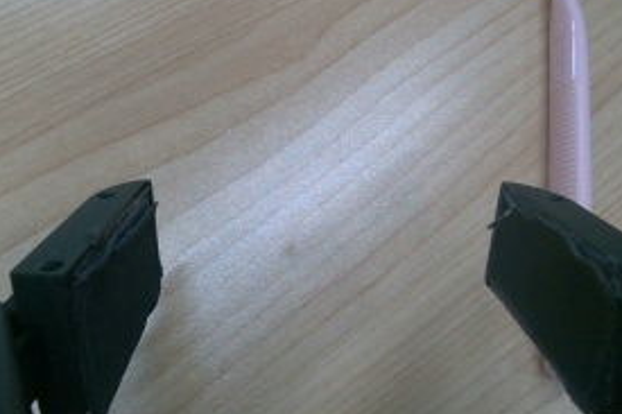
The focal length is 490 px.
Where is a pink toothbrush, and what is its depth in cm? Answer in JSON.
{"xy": [568, 141], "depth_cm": 15.0}
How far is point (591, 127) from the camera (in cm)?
15.5
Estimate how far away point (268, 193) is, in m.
0.136
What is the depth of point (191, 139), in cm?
13.9
